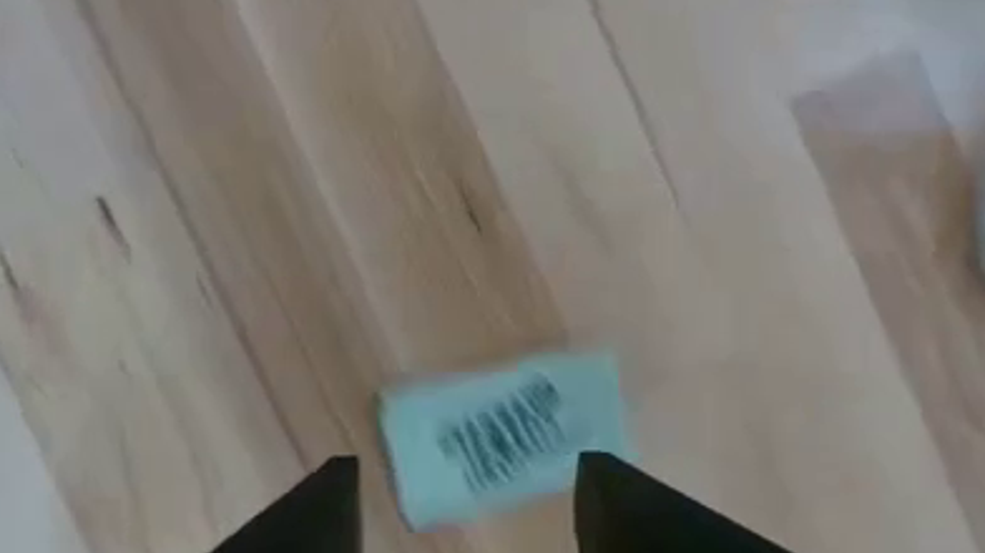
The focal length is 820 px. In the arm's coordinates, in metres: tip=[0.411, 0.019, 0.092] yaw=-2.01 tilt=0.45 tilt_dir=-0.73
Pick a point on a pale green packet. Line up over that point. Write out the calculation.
Pale green packet: at (488, 431)
Going straight down, the gripper lands at: (393, 457)
Offset right in the picture ≈ 0.024 m
Offset up in the picture ≈ 0.007 m
Picture right, in the arm's axes = (cos(yaw), sin(yaw)) = (cos(-2.01), sin(-2.01)) = (-0.425, -0.905)
Picture up, in the arm's axes = (-sin(yaw), cos(yaw)) = (0.905, -0.425)
Move = offset right × picture right + offset up × picture up = 0.024 × (-0.425, -0.905) + 0.007 × (0.905, -0.425) = (-0.004, -0.025) m
New position = tip + move = (0.411, 0.019) + (-0.004, -0.025) = (0.407, -0.006) m
Distance to move = √((-0.004)² + (-0.025)²) = 0.025 m
Lined up to begin with (within 0.02 m)? 0.025 ≥ 0.02, so no
